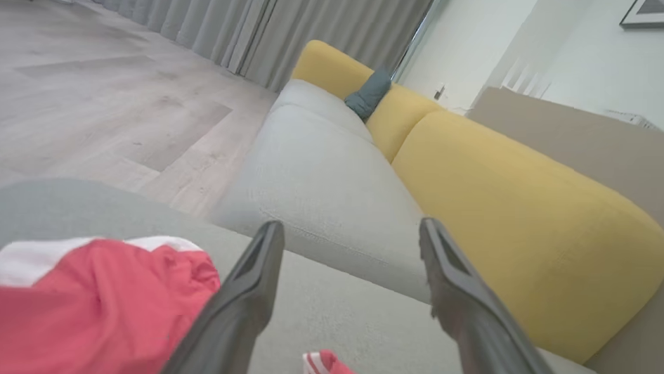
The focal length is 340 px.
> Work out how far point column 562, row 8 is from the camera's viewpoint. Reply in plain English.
The estimated depth of point column 562, row 8 from the camera is 171.6 cm.
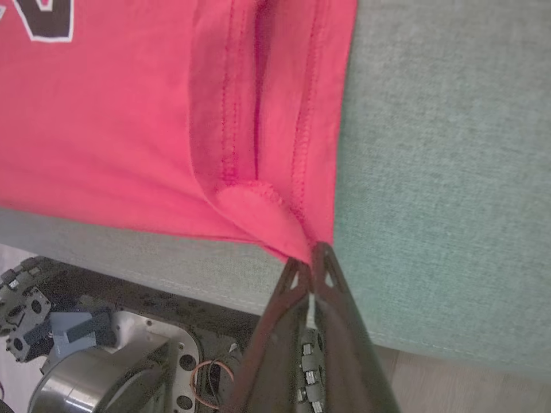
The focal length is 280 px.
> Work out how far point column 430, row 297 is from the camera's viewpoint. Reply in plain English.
The estimated depth of point column 430, row 297 from the camera is 13.3 cm.
